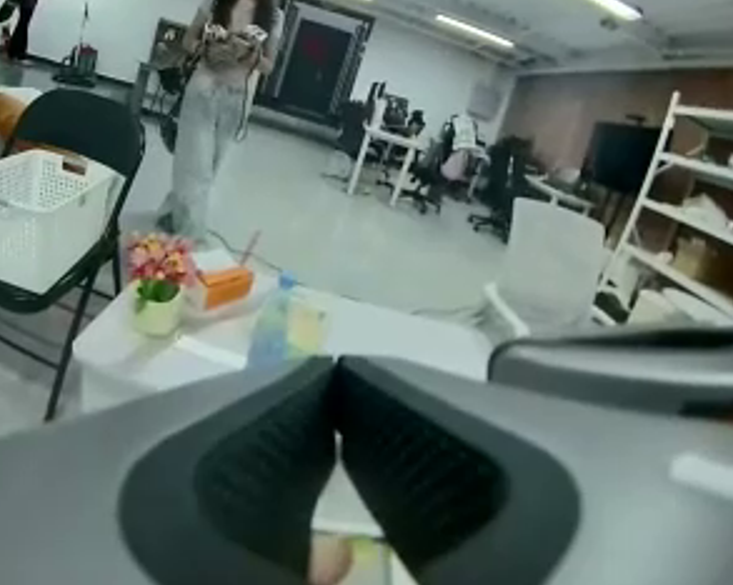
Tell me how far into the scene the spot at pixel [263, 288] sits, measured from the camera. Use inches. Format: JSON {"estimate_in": 40.1}
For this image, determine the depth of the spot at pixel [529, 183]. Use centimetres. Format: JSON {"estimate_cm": 449.2}
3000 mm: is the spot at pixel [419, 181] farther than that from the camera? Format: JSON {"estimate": true}
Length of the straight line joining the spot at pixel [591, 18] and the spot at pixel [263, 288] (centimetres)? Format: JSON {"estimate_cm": 488.7}
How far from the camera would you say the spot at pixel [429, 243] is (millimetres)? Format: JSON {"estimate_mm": 3336}
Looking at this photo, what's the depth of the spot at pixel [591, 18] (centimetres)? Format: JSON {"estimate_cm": 334.4}
